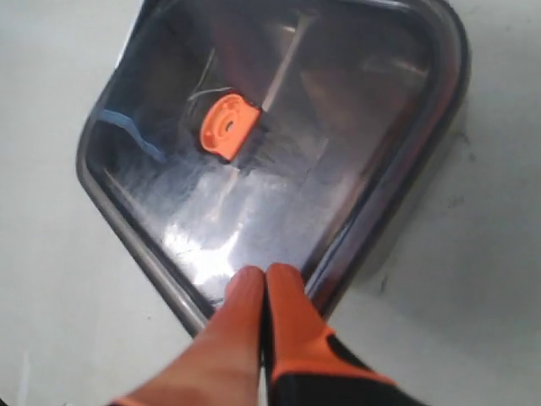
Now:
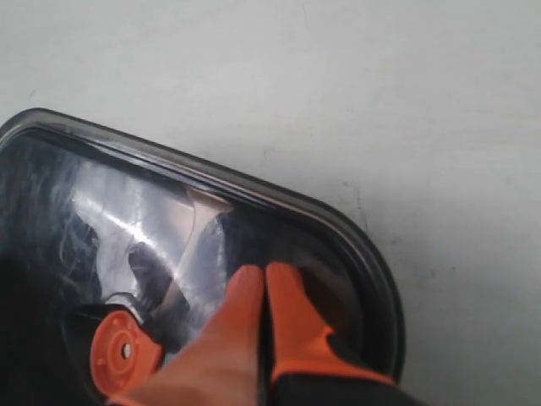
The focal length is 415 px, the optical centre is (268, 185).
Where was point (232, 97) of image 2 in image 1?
out of view
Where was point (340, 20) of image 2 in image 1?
out of view
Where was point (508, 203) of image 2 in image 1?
out of view
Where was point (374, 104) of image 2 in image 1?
out of view
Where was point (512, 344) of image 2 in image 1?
out of view
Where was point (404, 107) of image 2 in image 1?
out of view
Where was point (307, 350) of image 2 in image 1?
on the gripper
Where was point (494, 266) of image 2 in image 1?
out of view
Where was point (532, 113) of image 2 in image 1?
out of view
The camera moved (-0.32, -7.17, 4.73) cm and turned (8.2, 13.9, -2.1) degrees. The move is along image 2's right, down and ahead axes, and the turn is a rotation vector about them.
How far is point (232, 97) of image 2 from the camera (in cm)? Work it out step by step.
Same point in image 1: out of view, so can't triangulate
Depth: about 23.9 cm
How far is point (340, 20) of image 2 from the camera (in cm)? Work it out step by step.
Same point in image 1: out of view, so can't triangulate
Depth: about 22.1 cm
